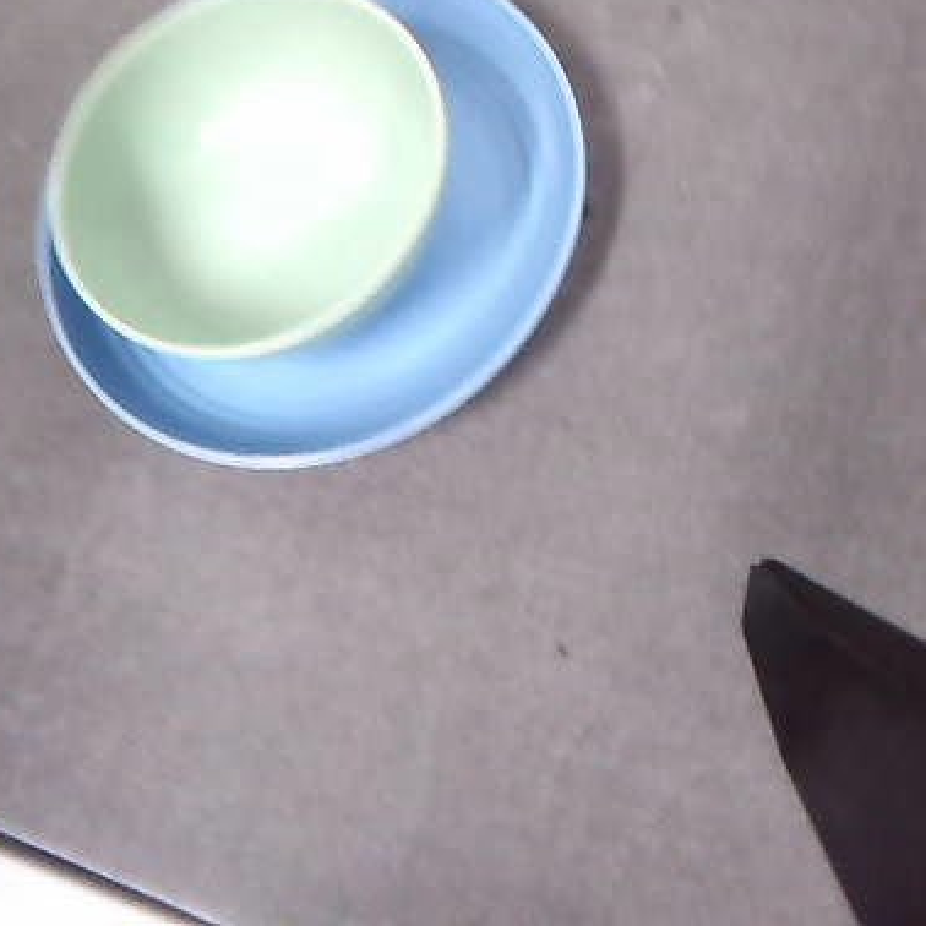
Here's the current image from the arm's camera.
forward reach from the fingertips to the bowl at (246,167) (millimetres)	307
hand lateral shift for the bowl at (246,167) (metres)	left: 0.035
